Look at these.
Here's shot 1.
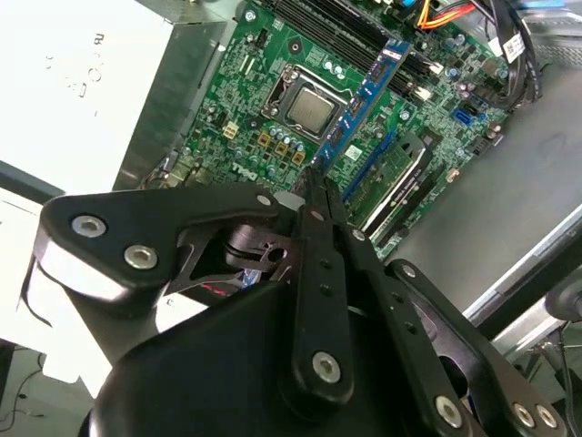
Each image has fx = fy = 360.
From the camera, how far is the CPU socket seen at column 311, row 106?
0.317m
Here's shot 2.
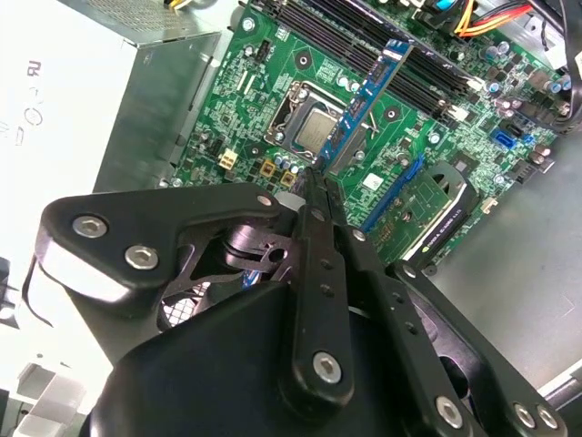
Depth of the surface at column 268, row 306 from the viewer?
0.083m
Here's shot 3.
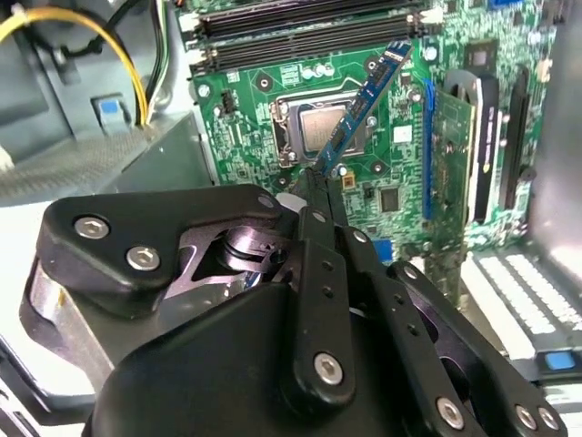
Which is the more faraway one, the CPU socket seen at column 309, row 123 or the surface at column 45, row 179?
the CPU socket seen at column 309, row 123
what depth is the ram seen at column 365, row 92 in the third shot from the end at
0.181m
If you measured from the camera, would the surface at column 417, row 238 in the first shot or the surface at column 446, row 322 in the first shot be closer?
the surface at column 446, row 322 in the first shot
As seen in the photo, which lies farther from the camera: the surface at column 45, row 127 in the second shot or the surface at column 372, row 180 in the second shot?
the surface at column 372, row 180 in the second shot
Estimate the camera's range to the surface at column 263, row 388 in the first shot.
0.064m
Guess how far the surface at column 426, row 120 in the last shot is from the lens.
0.253m
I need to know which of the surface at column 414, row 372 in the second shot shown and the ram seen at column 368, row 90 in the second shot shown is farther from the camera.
the ram seen at column 368, row 90 in the second shot shown
